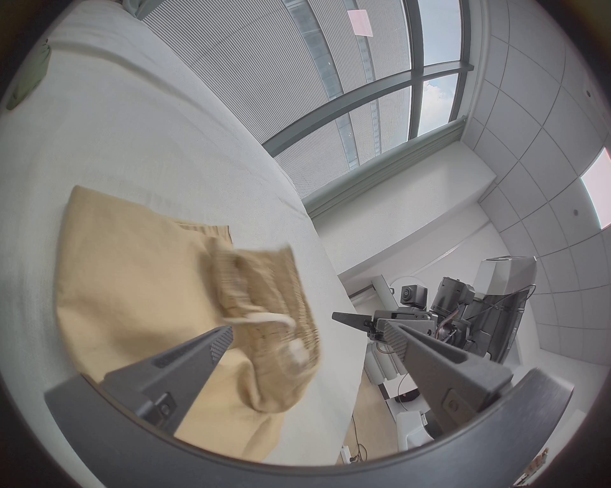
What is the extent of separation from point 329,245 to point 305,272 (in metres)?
1.53

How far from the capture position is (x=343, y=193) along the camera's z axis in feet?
6.09

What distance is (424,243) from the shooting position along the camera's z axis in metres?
2.20

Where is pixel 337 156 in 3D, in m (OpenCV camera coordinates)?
(0.324, -0.886, 1.530)

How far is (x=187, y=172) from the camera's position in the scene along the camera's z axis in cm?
22.9

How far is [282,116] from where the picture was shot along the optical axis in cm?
107.2

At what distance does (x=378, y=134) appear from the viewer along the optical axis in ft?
4.69

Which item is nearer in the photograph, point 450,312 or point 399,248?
point 450,312

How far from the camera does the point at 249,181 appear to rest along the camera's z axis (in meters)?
0.48

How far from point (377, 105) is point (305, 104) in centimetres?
66.0

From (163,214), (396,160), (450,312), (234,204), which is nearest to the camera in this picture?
(163,214)

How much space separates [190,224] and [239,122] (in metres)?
1.00

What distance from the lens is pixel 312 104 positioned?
106.1 centimetres

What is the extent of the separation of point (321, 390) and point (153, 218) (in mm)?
375

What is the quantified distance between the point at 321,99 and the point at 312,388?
1.63 metres

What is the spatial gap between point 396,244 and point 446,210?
0.80 meters

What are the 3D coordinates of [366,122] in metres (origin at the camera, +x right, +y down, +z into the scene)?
(0.569, -1.140, 1.268)

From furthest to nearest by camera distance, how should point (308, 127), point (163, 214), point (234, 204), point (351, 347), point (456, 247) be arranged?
point (456, 247) → point (308, 127) → point (351, 347) → point (234, 204) → point (163, 214)

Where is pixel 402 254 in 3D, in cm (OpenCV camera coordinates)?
(146.9, 14.3, 228.8)

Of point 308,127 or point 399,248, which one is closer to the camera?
point 308,127

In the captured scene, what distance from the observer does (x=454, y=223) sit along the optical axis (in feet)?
6.79

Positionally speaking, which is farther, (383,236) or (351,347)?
(383,236)

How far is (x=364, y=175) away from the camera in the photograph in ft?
5.63
